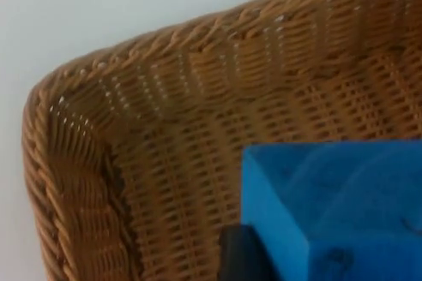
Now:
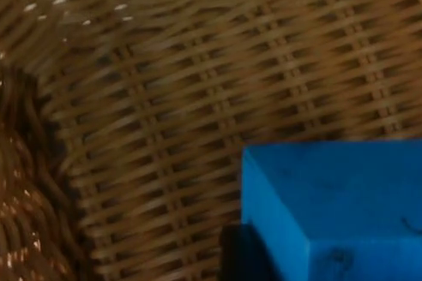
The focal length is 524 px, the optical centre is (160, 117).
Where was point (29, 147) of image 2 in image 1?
[105, 181]
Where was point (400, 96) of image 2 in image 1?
hidden
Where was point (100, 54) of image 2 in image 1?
[145, 133]
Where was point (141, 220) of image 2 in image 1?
[164, 223]
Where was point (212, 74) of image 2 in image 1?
[204, 145]
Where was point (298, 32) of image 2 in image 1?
[252, 124]
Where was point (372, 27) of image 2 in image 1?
[293, 123]
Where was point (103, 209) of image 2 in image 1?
[143, 216]
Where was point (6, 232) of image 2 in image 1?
[96, 220]
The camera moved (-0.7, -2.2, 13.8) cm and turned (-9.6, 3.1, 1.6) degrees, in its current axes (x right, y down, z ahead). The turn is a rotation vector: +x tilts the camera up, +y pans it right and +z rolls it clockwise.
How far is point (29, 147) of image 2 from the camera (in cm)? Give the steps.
Match in image 1: (105, 181)
Lens distortion: small
Corrected for the turn = (105, 181) rotated by (9.6, -3.1, -1.6) degrees = (77, 95)
Shift in y = 95 - 147 = -52 px
Pixels from centre = 95 - 117 = -22 px
Depth = (focal length * move down - pixels from centre * move ahead) / shift = (524 * (-2.2) - (-22) * 13.8) / (-52) = (-1152.8 - (-303.6)) / (-52) = -849.2 / (-52) = 16.3 cm
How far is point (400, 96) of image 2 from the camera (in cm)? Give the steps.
Match in image 1: hidden, so can't triangulate
Depth: about 16.3 cm
